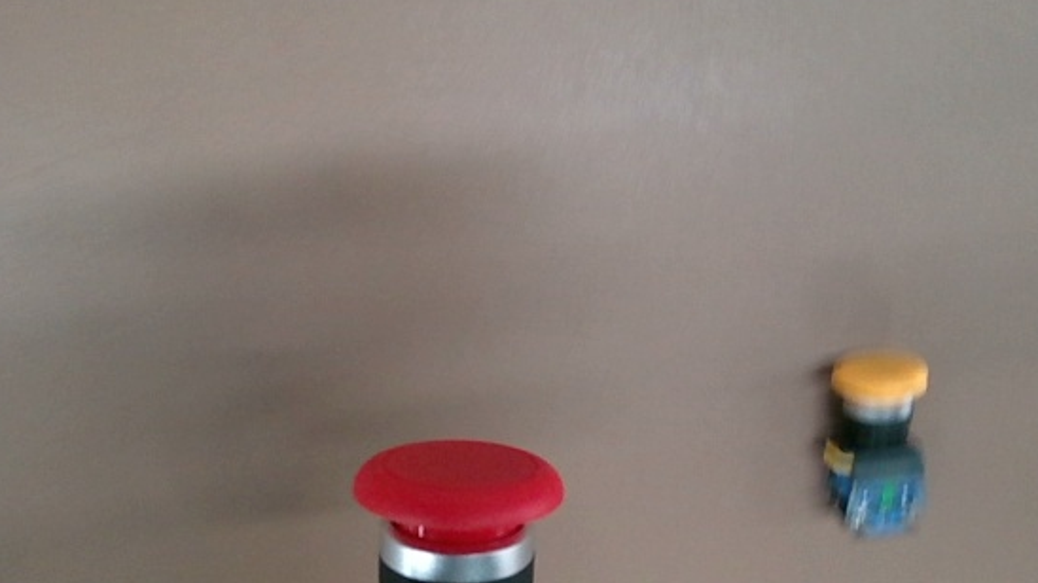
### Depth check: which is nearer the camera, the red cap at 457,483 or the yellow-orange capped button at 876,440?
The red cap

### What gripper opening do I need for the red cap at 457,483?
3.9 cm

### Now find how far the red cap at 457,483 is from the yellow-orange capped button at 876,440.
25.4 cm

